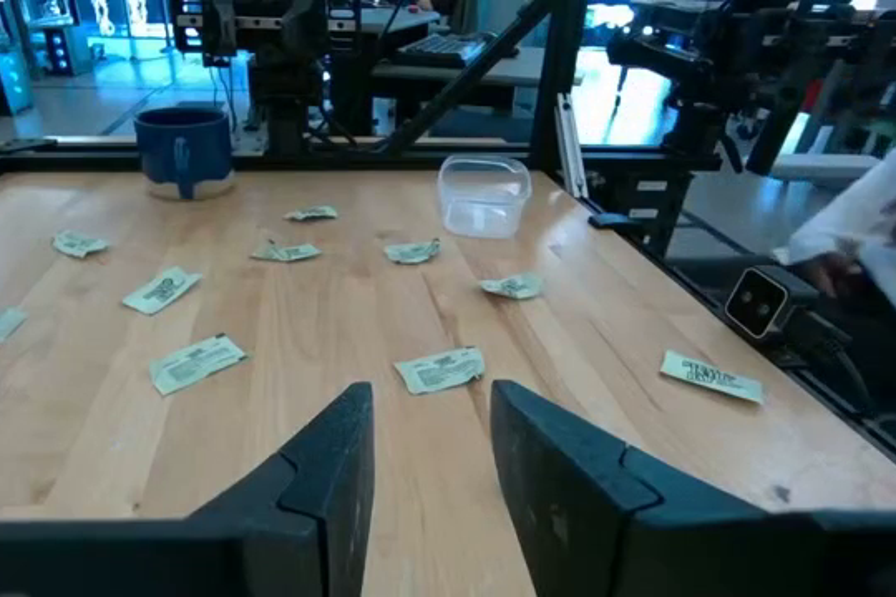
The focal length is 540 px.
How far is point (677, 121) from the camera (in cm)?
80.1
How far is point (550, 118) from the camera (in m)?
0.736
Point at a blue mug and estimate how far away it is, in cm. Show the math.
Position in the image: (181, 133)
Edge pixels: (140, 153), (231, 153)
Size in pixels = 231 - 140 = 91 px
Physical size ≈ 9.8 cm
Distance from the camera = focal length · physical size / size in pixels = 540 · 9.8 / 91 = 58.2 cm
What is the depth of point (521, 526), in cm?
9.0
